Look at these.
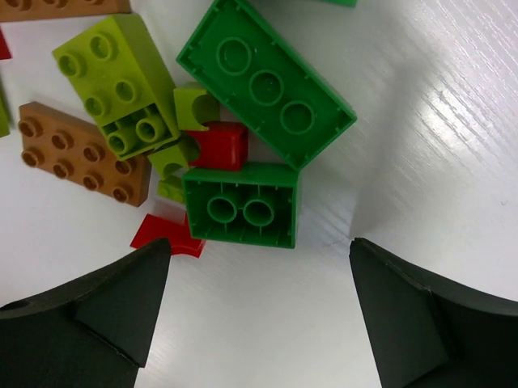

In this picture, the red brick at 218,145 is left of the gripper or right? Left, no doubt.
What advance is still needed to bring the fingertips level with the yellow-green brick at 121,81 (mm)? Roughly 27 mm ahead of the tips.
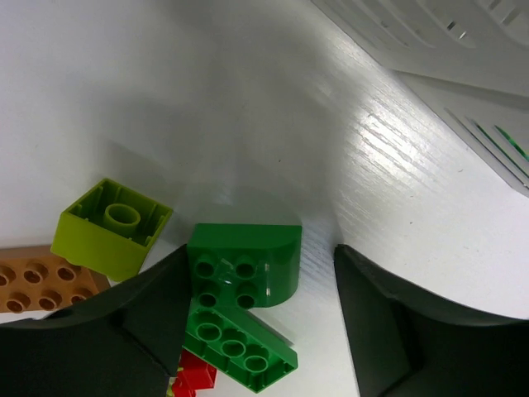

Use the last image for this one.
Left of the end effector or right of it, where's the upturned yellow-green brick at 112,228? Left, as far as I can tell.
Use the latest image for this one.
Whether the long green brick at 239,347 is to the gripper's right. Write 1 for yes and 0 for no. 0
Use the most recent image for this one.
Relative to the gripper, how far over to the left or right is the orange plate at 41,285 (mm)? For the orange plate at 41,285: 105 mm left.
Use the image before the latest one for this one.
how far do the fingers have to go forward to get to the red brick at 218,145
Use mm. Approx. 19 mm.
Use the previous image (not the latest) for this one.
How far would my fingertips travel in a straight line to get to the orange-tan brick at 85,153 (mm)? Distance is 91 mm.
